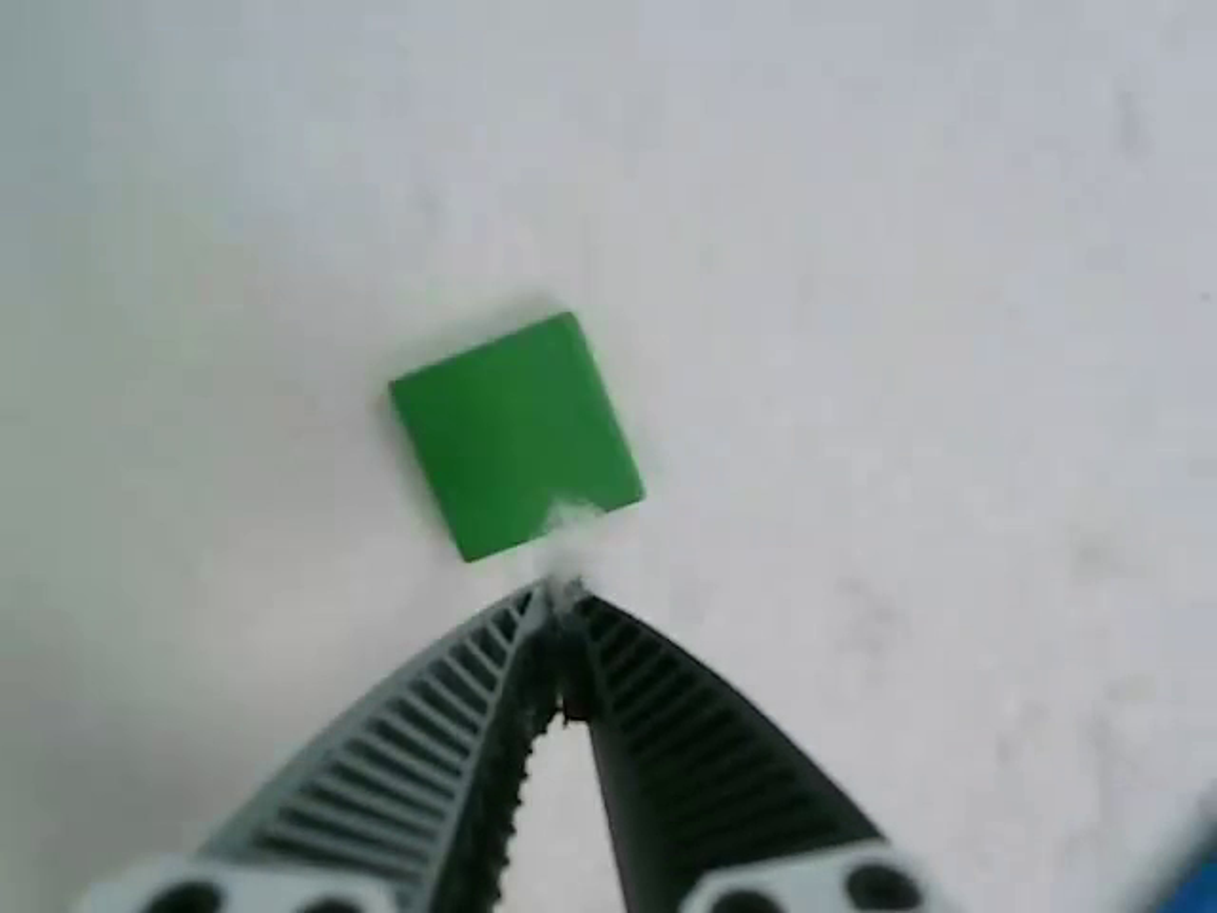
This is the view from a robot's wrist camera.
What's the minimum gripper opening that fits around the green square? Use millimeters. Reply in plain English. Around 38 millimetres, I'd say.
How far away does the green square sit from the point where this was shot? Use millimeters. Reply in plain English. It's about 158 millimetres away.
